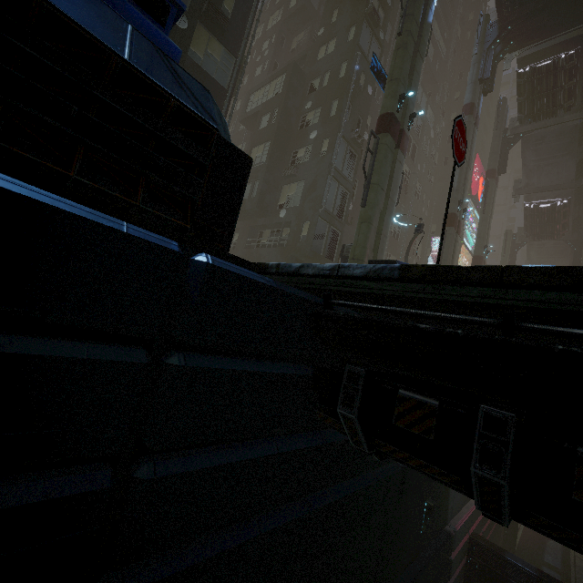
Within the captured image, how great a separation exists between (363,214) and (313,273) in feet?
36.7

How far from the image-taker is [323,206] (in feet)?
60.4

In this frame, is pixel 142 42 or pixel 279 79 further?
pixel 279 79

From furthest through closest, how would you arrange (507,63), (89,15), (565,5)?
(507,63)
(565,5)
(89,15)

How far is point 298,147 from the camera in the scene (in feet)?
70.7

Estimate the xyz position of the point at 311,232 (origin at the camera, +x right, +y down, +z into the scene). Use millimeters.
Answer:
(1290, -3697, 18344)

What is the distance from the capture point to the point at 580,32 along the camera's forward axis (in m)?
22.5

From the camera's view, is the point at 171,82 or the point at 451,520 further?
the point at 451,520

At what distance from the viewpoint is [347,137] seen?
20.1 meters

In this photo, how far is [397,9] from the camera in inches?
1042

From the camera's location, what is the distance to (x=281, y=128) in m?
21.7

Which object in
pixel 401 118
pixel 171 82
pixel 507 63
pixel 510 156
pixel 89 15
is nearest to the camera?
pixel 89 15

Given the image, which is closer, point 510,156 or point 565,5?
point 565,5

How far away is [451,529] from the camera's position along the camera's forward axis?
10195 mm

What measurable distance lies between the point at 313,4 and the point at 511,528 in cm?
4576

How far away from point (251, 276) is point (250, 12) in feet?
63.3

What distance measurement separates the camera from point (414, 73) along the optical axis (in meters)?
14.9

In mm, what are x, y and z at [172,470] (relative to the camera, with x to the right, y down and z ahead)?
(-1061, 1598, 2602)

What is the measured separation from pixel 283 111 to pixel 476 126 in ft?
50.1

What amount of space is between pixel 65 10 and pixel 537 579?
18.2 m

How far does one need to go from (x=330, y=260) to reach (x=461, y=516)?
14.2m

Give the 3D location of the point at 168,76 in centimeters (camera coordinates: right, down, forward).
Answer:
(-126, -221, 300)

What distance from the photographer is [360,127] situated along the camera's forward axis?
21250mm
